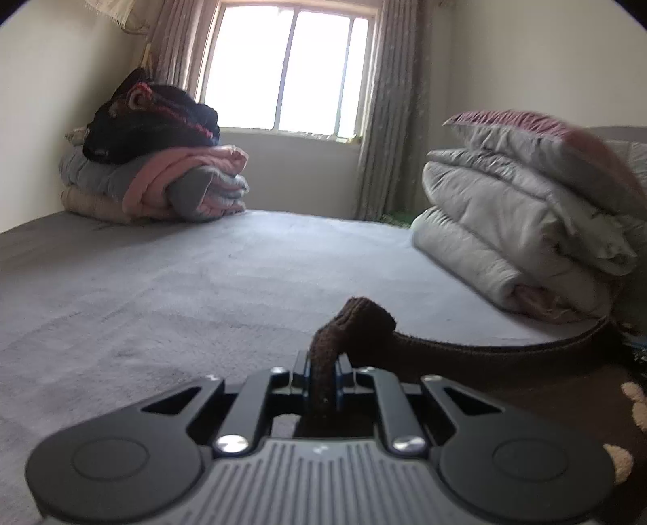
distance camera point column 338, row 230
1072 mm, roughly.
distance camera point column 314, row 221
1190 mm, roughly.
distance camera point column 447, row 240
742 mm, roughly.
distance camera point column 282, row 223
1073 mm, roughly.
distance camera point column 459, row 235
711 mm, roughly.
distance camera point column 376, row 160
2042 mm, roughly.
